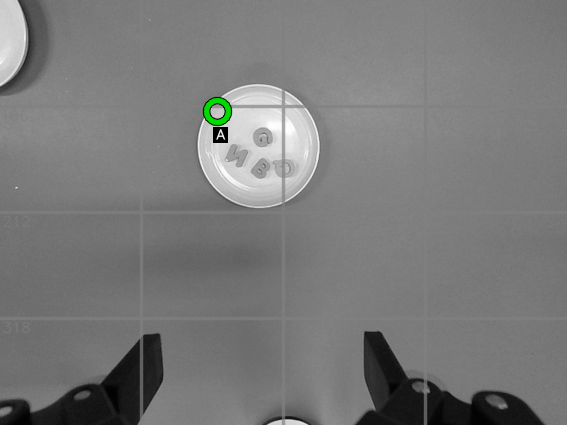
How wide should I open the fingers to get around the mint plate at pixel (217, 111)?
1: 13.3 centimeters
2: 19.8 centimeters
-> 2
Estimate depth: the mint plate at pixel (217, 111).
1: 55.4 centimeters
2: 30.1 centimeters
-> 1
